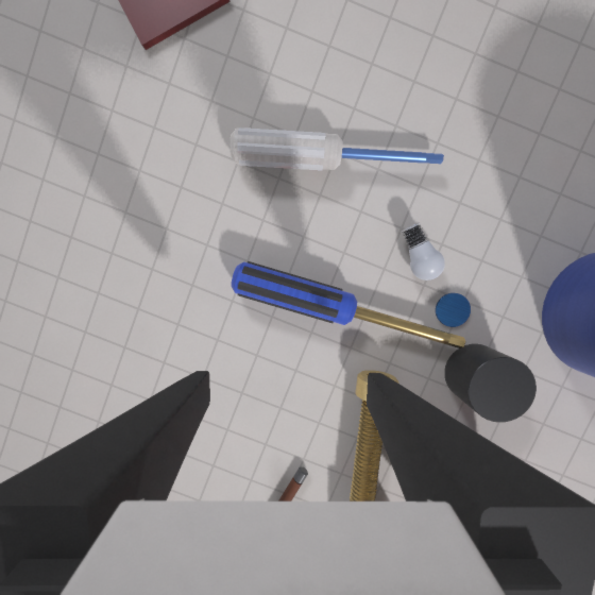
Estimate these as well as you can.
To center the bulb on the tool axis, the gripper moves eight centimetres right and six centimetres up.
To line up with the screwdriver at (321,301), the gripper must shift right.
The fingertips would come level with the bolt after a forward move of three centimetres.
When the surface at (593,88) and the cylinder are compared by distance to the fingertips, the closer is the cylinder.
Right now, the screwdriver at (308,150) is thirteen centimetres from the gripper tips.
To line the gripper up with the bolt, it needs to move five centimetres right.
The fingertips lie closer to one of the surface at (29,41) and the coin: the coin.
